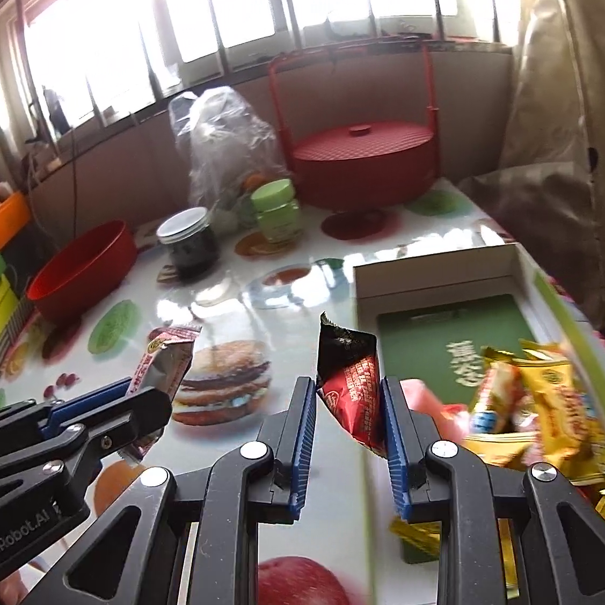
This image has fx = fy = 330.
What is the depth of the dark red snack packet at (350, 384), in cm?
11.9
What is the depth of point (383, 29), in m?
0.470
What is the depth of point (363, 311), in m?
0.276
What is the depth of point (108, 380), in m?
0.265
